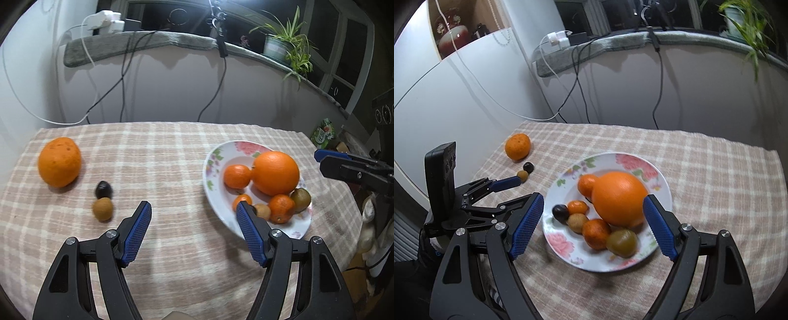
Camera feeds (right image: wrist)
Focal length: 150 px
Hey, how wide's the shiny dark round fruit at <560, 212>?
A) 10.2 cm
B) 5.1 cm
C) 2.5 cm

C

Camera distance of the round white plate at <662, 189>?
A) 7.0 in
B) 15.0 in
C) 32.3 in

A

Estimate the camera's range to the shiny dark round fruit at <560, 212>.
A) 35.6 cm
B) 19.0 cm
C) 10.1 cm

B

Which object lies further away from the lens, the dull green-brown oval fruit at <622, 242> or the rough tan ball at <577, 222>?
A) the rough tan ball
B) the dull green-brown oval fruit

A

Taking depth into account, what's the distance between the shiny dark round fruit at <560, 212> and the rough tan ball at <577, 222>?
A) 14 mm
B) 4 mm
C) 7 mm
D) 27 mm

D

